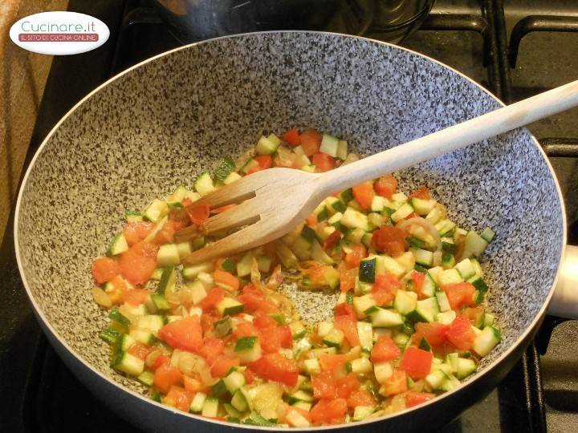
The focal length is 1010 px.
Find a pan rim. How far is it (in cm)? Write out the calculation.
Position in the image: (258, 427)
Opposite edges: (17, 227), (559, 267)
Size in pixels = sqrt((559 - 17)**2 + (267 - 227)**2) = 543 px
Real size ~ 26.0 cm
Distance from the camera = focal length * real size / size in pixels = 1010 * 26.0 / 543 = 48.4 cm
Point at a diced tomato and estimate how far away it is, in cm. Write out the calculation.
Position in the image: (276, 369)
Opposite edges: (249, 364), (298, 374)
Size in pixels = sqrt((298 - 249)**2 + (374 - 364)**2) = 50 px
Real size ~ 2.7 cm
Distance from the camera = focal length * real size / size in pixels = 1010 * 2.7 / 50 = 54.5 cm
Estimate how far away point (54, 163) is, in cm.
56.6
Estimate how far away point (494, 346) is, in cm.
54.4
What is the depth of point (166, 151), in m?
0.626
